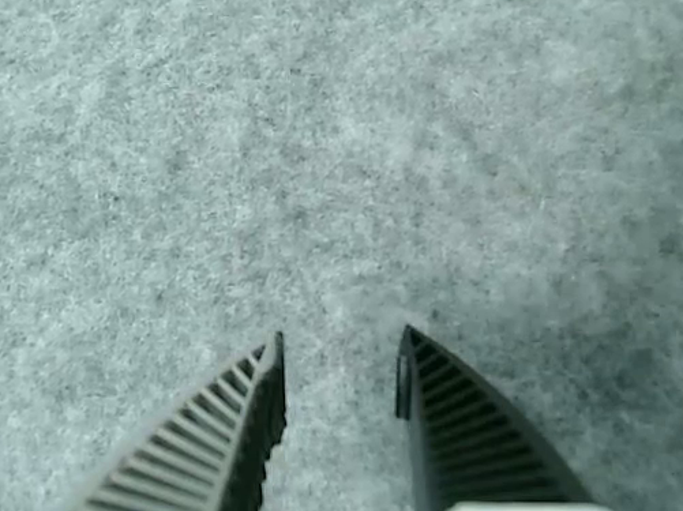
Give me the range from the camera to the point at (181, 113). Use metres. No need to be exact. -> The depth is 0.18 metres.
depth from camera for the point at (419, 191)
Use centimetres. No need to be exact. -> Depth: 15 centimetres.
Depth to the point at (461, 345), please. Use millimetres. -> Around 140 millimetres.
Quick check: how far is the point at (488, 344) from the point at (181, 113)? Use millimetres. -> It comes to 107 millimetres.
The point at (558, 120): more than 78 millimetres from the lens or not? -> yep
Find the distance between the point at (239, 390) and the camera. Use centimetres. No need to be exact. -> 11 centimetres or so.
